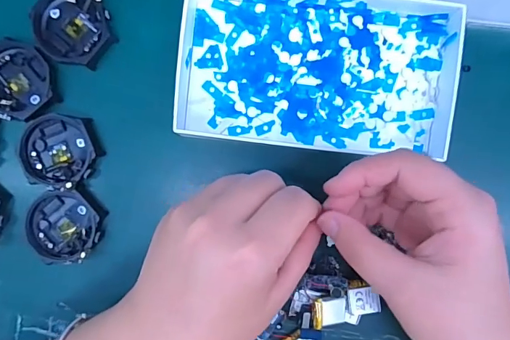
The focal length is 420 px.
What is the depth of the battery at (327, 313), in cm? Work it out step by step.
Edges: (312, 312), (346, 312)
True size ≈ 2.3 cm
Size in the image = 346 − 312 = 34 px
Depth = focal length × true size ÷ size in the image = 420 × 2.3 ÷ 34 = 28.4 cm
